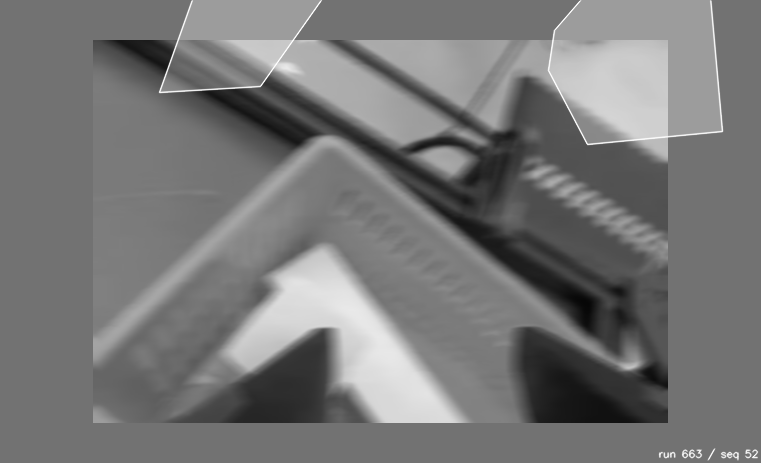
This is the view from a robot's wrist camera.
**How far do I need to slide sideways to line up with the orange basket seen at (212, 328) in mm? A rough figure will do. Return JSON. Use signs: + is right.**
{"right_mm": -68}

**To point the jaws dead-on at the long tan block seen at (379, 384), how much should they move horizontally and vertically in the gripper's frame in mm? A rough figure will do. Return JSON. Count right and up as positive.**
{"right_mm": -11, "up_mm": -44}

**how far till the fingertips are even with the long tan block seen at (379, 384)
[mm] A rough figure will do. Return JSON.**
{"result_mm": 46}

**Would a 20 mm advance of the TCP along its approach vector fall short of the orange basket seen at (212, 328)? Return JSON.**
{"result": true}

